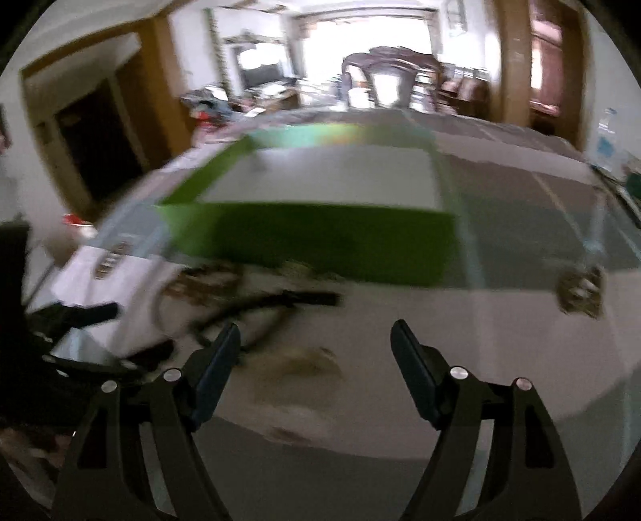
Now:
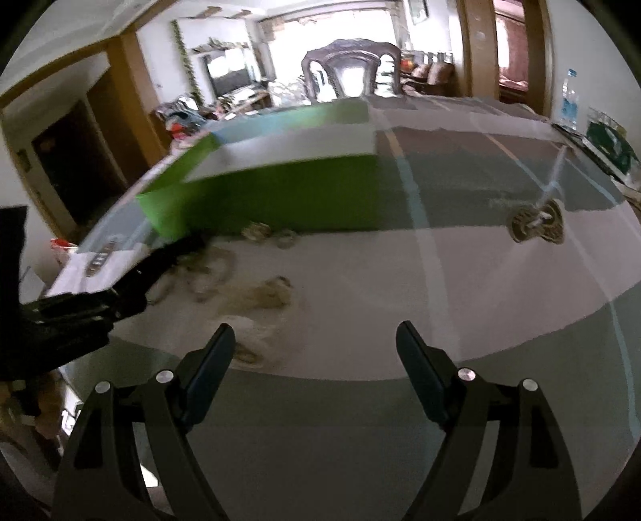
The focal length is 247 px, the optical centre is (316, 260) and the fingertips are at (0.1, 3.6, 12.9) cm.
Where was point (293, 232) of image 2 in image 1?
[339, 276]
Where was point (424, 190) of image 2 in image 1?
[481, 241]
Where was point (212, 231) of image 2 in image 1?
[242, 257]
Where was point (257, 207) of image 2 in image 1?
[299, 241]
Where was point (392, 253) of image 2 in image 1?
[448, 320]
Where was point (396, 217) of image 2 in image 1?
[452, 272]
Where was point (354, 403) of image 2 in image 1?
[395, 481]
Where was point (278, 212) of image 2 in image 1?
[323, 251]
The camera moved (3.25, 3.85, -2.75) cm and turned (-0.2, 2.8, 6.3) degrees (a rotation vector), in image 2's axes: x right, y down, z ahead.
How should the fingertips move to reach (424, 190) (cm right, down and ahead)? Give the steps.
Same point in image 1: (481, 241)
Lens distortion: too large to triangulate
Depth ~ 24.4 cm
Right of the camera ~ 11.8 cm
Down from the camera ~ -7.7 cm
Offset = (right, down, depth) - fingertips = (11.8, -7.7, 24.4) - (0.1, 3.6, 12.9) = (11.7, -11.3, 11.5) cm
Between the fingers? no
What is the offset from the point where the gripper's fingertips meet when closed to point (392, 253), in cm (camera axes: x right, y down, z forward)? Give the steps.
Same point in image 1: (448, 320)
Lens distortion: too large to triangulate
Depth ~ 19.3 cm
Right of the camera ~ 6.1 cm
Down from the camera ~ -0.5 cm
Offset = (right, down, depth) - fingertips = (6.1, -0.5, 19.3) - (0.1, 3.6, 12.9) = (6.0, -4.1, 6.4) cm
Between the fingers? no
